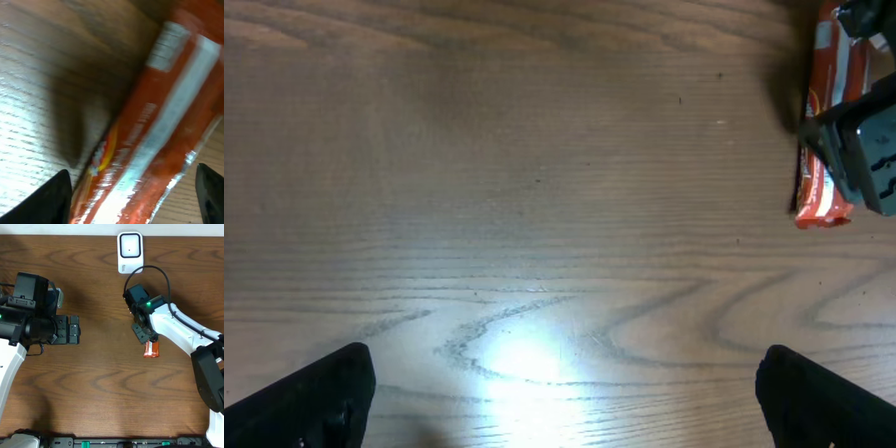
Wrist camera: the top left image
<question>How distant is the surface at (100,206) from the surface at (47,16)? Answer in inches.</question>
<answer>3.7</answer>
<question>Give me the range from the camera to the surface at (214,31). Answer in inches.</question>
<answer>3.6</answer>
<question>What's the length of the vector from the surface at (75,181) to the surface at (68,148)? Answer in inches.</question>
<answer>0.8</answer>
